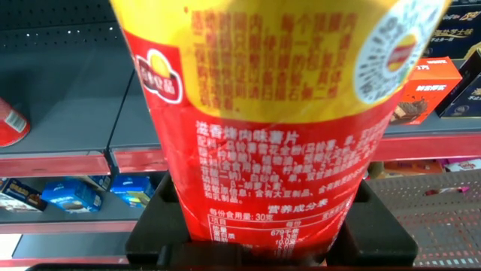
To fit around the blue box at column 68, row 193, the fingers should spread 161 millimetres.
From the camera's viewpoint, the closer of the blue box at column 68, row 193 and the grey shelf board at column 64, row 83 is the grey shelf board.
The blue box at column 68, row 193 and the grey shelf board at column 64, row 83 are 338 millimetres apart.
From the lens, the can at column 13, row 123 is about 416 millimetres away.
